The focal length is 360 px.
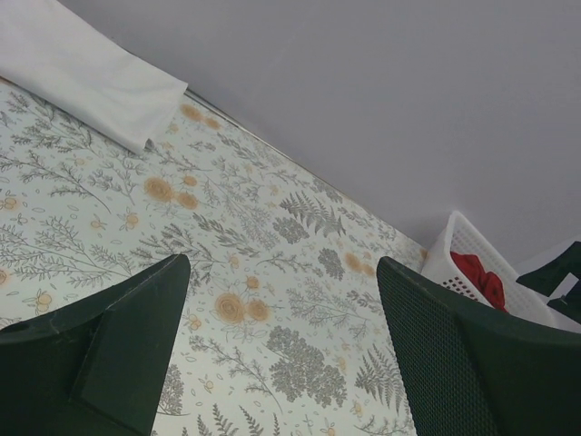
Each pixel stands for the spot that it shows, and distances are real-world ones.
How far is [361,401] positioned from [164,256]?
0.316 meters

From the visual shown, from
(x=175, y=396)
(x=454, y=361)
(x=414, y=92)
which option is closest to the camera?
(x=454, y=361)

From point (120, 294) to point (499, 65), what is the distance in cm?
71.9

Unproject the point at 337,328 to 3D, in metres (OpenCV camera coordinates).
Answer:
(0.079, 0.156, 0.520)

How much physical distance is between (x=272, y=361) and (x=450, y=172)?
574 mm

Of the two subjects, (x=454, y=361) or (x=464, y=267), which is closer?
(x=454, y=361)

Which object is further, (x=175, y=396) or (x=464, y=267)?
(x=464, y=267)

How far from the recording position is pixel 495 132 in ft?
2.270

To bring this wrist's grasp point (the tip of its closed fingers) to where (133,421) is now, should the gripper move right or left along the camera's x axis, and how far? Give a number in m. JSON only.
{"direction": "left", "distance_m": 0.040}

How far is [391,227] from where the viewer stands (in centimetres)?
81.9

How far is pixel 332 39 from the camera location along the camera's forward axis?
1.954ft

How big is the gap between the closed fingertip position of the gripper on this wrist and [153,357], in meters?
0.060

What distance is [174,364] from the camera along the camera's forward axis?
0.350m

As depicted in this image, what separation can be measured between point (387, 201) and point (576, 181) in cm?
39.6

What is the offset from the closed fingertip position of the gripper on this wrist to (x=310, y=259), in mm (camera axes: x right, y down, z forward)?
(44, 43, 423)

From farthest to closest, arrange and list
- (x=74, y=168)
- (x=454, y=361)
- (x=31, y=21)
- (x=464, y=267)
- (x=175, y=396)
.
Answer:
(x=464, y=267)
(x=31, y=21)
(x=74, y=168)
(x=175, y=396)
(x=454, y=361)

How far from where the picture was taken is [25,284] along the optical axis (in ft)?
1.026

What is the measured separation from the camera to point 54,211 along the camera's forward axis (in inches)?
14.41

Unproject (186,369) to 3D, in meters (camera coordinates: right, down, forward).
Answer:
(-0.097, 0.148, 0.355)

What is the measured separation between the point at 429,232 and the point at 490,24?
45.7 cm

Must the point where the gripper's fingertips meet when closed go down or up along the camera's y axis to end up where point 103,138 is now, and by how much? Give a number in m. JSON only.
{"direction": "up", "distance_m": 0.126}

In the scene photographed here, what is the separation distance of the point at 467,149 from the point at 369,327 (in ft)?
1.393

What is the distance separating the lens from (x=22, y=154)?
1.249 ft

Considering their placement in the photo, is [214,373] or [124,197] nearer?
[214,373]

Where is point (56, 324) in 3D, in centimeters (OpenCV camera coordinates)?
(-4.8, 2.2, 7.5)

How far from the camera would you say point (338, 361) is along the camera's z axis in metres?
0.483

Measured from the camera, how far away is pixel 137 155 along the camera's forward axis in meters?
0.479
